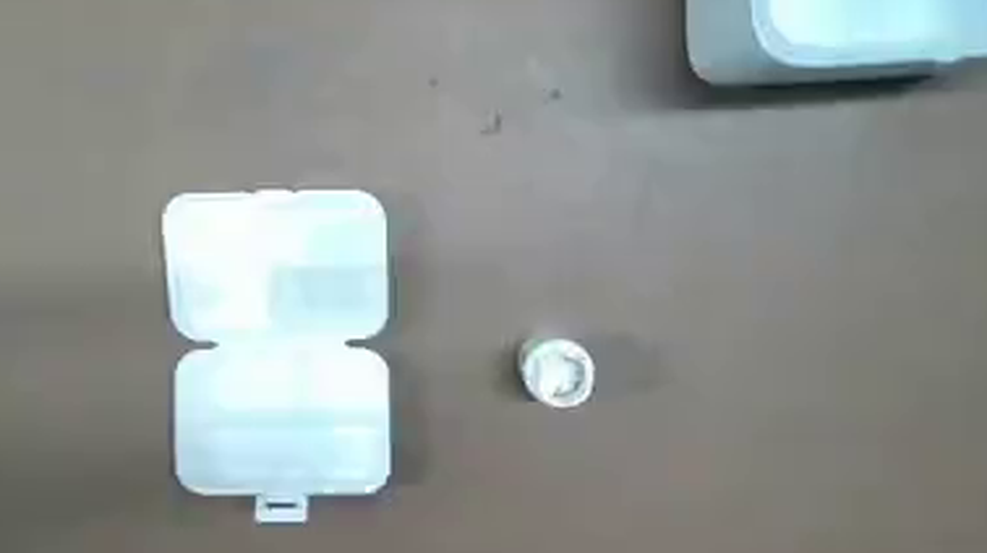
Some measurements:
the medicine bottle, width
I need it in cm. Digits only. 3.6
Measure the medicine bottle at pixel (x=557, y=374) to the medicine box at pixel (x=278, y=348), straight line. I need it in cm. Digits only. 14.1
Looking at this photo, what's the depth of the medicine box, in cm? Digits only. 51.5
